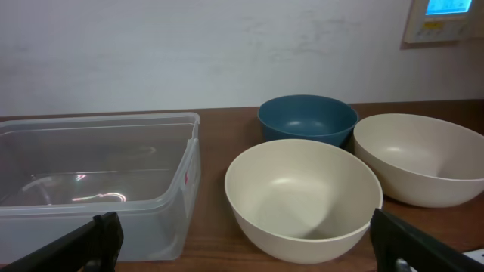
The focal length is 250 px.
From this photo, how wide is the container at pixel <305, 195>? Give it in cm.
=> 16.3 cm
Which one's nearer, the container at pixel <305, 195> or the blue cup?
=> The container
